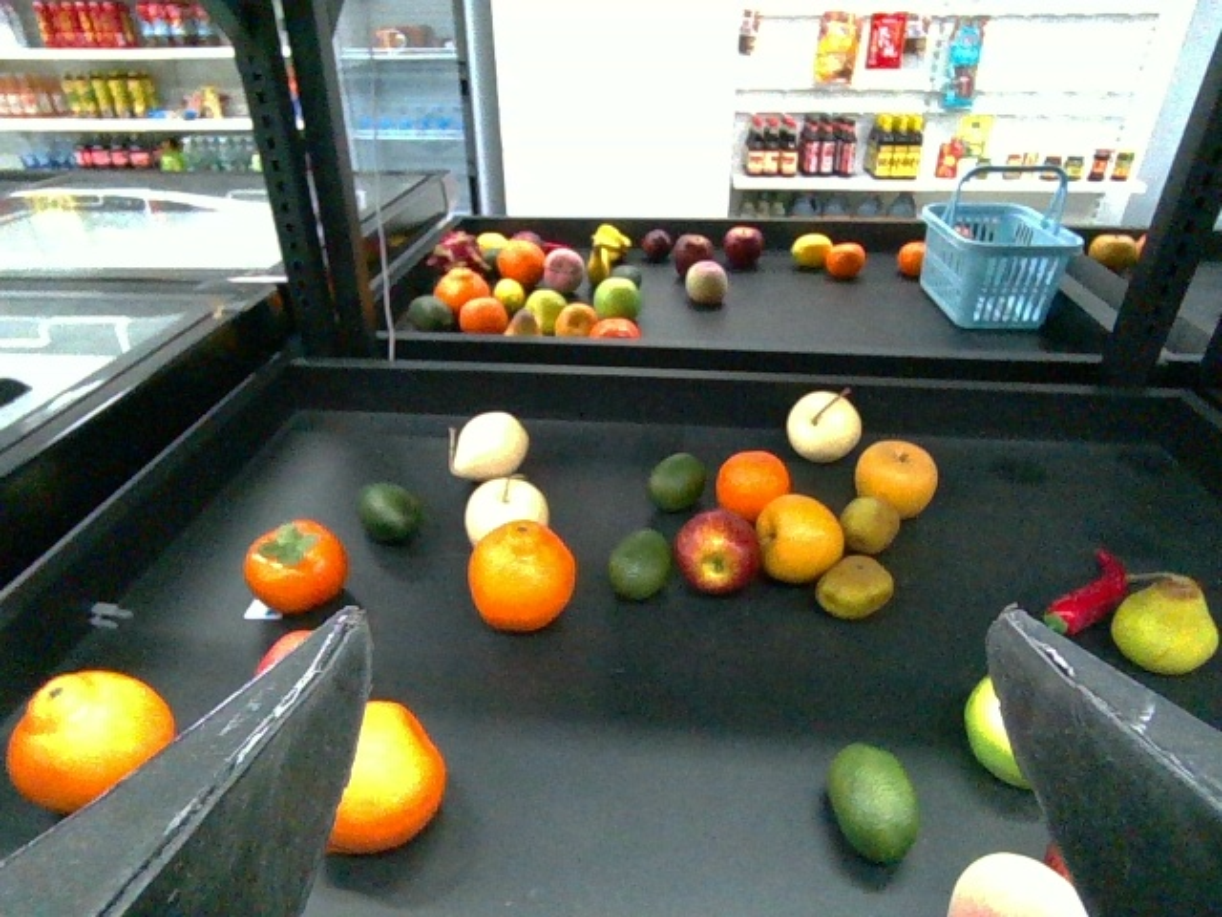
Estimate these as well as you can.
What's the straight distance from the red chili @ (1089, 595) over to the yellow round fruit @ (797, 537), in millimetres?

270 mm.

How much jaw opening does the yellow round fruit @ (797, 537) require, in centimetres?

8.0 cm.

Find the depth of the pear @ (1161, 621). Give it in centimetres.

62.3 cm.

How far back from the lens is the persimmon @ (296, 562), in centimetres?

67.6 cm.

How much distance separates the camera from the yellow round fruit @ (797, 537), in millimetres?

716 mm.

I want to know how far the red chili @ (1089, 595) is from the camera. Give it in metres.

0.692 m.

